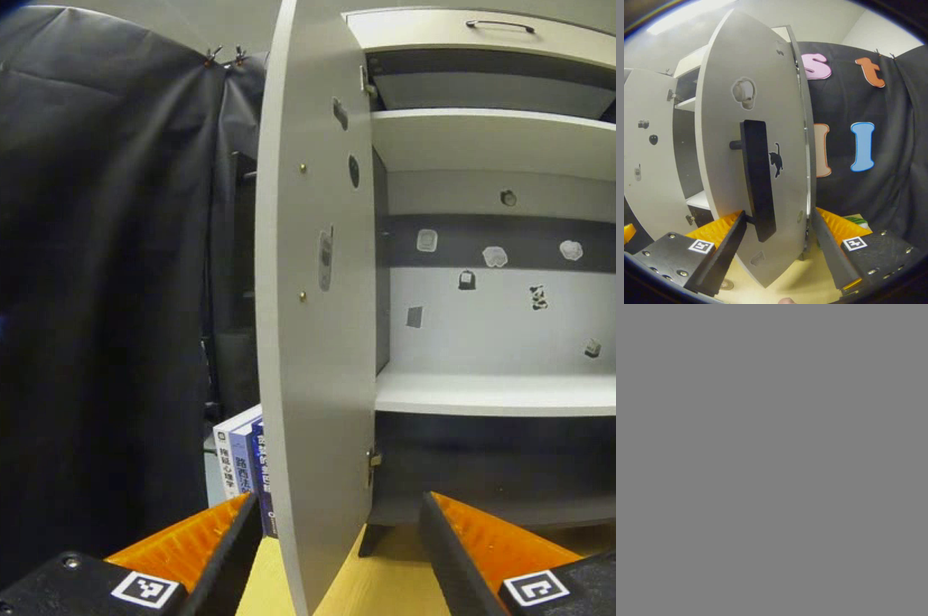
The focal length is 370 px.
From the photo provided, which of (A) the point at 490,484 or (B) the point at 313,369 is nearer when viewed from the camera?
(B) the point at 313,369

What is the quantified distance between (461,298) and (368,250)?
1.105 feet

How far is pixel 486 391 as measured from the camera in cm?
44.2

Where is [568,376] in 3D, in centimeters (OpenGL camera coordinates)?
(44.4, -12.1, -48.4)

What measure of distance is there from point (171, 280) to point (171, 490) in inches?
22.19

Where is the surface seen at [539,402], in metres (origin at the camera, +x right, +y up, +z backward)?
(0.290, -0.130, -0.367)

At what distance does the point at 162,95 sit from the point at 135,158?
0.22 meters

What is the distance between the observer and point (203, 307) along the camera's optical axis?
31.98 inches

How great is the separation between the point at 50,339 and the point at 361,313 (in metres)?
0.53

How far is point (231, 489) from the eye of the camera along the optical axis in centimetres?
53.4

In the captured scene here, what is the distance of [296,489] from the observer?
7.84 inches

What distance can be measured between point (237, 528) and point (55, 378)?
23.45 inches

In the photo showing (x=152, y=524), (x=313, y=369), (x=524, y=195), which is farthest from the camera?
(x=152, y=524)

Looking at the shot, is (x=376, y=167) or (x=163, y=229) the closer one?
(x=376, y=167)

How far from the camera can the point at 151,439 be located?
2.302 feet

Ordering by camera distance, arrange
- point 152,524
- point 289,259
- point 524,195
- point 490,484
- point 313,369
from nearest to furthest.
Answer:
point 289,259, point 313,369, point 490,484, point 524,195, point 152,524

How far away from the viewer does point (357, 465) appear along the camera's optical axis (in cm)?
33.9

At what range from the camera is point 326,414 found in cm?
25.5

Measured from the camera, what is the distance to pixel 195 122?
756 millimetres

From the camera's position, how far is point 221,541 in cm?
9.4

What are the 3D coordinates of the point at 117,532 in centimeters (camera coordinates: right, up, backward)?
(-46.0, -55.8, -57.7)

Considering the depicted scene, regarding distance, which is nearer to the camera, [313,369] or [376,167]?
[313,369]

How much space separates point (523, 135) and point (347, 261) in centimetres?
42.2
